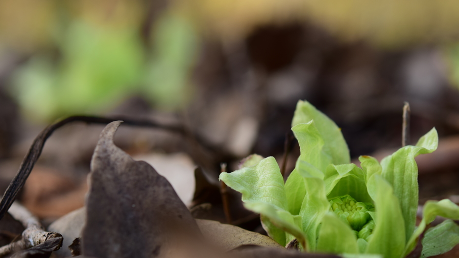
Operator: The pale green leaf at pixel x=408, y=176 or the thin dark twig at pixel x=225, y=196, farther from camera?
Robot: the thin dark twig
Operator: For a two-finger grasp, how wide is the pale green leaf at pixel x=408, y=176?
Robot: 10 millimetres
